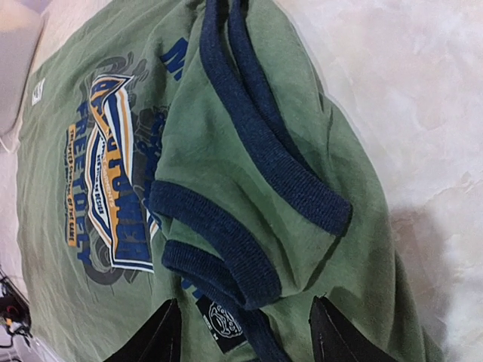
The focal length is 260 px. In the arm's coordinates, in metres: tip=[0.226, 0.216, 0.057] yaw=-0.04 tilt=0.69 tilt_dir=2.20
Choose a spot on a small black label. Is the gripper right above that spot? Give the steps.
Small black label: pixel (225, 329)
Where the gripper would land: (259, 301)
Offset right in the image ≈ -0.032 m
Offset up in the image ≈ -0.032 m
Image right, in the arm's axes = (cos(yaw), sin(yaw)) = (cos(-0.04), sin(-0.04)) = (0.999, -0.040)
Image up, in the arm's axes = (-sin(yaw), cos(yaw)) = (0.040, 0.999)
Move = offset right × image right + offset up × image up = -0.032 × (0.999, -0.040) + (-0.032) × (0.040, 0.999) = (-0.033, -0.031) m
Target = tip + move = (0.226, 0.216) + (-0.033, -0.031) = (0.193, 0.185) m
Length of the move = √((-0.033)² + (-0.031)²) = 0.045 m
Lined up (within 0.02 m)? 0.045 ≥ 0.02, so no
